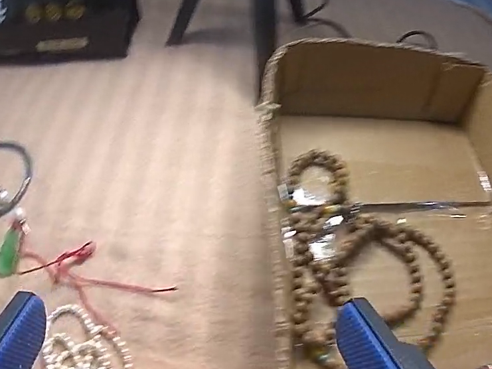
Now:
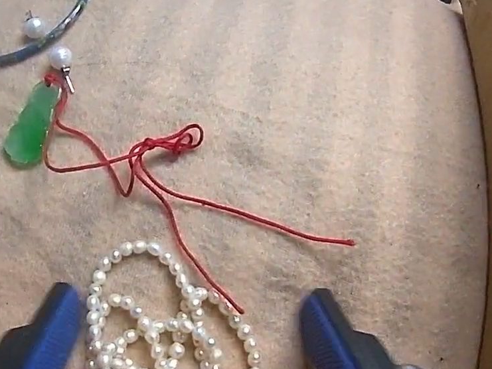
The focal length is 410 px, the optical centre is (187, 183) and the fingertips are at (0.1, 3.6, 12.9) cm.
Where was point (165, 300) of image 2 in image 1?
[81, 333]
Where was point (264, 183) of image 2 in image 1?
[129, 267]
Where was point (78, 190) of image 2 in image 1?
[35, 283]
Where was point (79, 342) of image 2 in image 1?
[38, 358]
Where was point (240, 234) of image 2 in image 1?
[116, 295]
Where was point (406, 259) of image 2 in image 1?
[216, 296]
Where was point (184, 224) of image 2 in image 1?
[88, 294]
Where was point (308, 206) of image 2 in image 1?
[153, 274]
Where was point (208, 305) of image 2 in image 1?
[102, 333]
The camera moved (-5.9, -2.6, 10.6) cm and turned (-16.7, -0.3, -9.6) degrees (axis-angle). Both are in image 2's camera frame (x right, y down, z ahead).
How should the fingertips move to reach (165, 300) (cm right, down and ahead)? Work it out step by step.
Same point in image 1: (81, 333)
Lens distortion: too large to triangulate
Depth: about 11.6 cm
Right of the camera = (x - centre x) * depth / focal length = (165 - 187) * 11.6 / 410 = -0.6 cm
Down from the camera = (y - centre y) * depth / focal length = (300 - 183) * 11.6 / 410 = 3.3 cm
From the fingertips = (right, down, depth) - fingertips = (-0.6, 3.3, 11.6) - (0.1, 3.6, 12.9) = (-0.7, -0.3, -1.3) cm
Between the fingers? yes
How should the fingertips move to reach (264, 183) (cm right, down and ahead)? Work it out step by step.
Same point in image 1: (129, 267)
Lens distortion: small
Without the rotation = (129, 267) rotated by (16.7, 0.3, 9.6) degrees = (129, 136)
Parallax in x = 129 - 264 = -135 px
Pixels from centre = 129 - 187 = -58 px
Depth = (focal length * move right - pixels from centre * move ahead) / parallax = (410 * (-5.9) - (-58) * 10.6) / (-135) = (-2419 - (-614.8)) / (-135) = -1804.2 / (-135) = 13.4 cm
Right of the camera = (x - centre x) * depth / focal length = (264 - 187) * 13.4 / 410 = 2.5 cm
Down from the camera = (y - centre y) * depth / focal length = (183 - 183) * 13.4 / 410 = 0.0 cm
From the fingertips = (right, down, depth) - fingertips = (2.5, 0.0, 13.4) - (0.1, 3.6, 12.9) = (2.4, -3.6, 0.5) cm
Between the fingers? no
